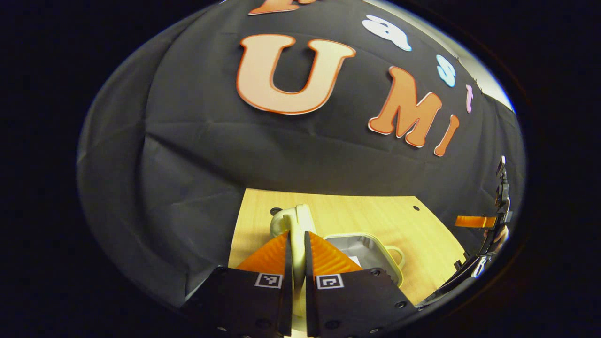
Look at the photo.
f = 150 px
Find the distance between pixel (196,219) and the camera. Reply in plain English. Depth: 22.4 inches.
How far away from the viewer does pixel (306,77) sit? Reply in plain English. Roughly 14.2 inches.
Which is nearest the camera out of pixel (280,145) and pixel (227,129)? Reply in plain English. Should be pixel (227,129).
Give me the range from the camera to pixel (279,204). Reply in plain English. 25.4 inches from the camera.
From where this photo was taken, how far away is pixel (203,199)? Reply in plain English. Somewhere near 22.8 inches.
